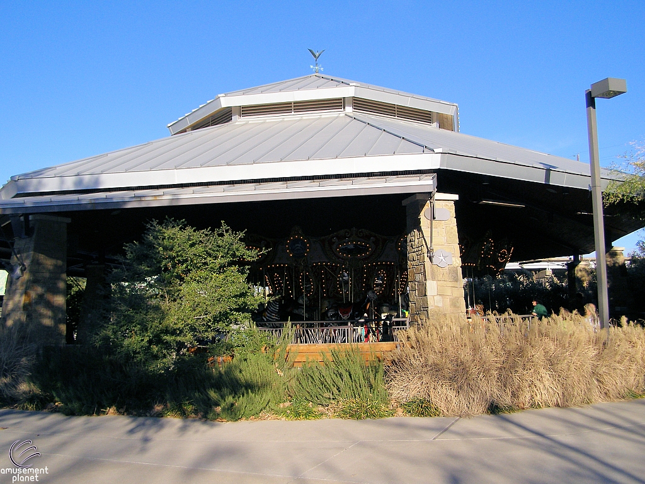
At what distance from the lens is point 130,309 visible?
980 centimetres

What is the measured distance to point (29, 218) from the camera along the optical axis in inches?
500

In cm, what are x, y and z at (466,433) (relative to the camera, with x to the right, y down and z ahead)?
(197, 262, 705)

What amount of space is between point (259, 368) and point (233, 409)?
0.92 metres

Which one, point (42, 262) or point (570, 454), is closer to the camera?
point (570, 454)

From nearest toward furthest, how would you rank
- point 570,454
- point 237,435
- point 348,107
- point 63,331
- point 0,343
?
point 570,454 → point 237,435 → point 0,343 → point 63,331 → point 348,107

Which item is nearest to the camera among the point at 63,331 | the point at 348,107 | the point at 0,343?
the point at 0,343

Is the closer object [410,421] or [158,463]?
[158,463]

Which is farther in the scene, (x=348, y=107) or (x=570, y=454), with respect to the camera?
(x=348, y=107)

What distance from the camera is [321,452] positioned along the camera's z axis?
21.4 feet

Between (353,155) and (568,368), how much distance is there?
609 cm

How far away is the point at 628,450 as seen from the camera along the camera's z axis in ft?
20.2

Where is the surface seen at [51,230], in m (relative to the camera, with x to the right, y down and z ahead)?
(-6.85, -0.28, 13.03)

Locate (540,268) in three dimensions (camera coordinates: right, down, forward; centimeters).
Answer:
(1939, 238, 4581)

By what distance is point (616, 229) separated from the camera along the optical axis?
57.7 feet

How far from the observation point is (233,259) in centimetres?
1066

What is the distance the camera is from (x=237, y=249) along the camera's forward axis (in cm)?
1078

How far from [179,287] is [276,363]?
8.02ft

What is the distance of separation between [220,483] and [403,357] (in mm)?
4107

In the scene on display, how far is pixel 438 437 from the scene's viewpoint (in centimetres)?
693

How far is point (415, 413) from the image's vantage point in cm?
813

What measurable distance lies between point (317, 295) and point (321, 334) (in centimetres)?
513

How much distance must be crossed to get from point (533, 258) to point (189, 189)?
18740mm
